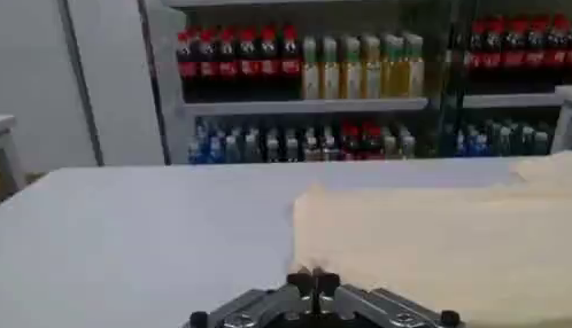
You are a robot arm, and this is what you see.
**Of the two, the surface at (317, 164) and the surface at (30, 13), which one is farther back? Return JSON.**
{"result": "surface at (30, 13)"}

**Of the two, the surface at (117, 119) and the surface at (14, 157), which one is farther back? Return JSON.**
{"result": "surface at (117, 119)"}

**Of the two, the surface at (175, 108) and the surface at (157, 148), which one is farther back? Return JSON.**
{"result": "surface at (157, 148)"}

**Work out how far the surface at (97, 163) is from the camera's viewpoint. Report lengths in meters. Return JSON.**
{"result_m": 2.09}

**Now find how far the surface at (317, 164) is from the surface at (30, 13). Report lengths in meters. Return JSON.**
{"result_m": 1.91}

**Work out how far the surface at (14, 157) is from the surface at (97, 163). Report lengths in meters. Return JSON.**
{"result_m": 1.10}

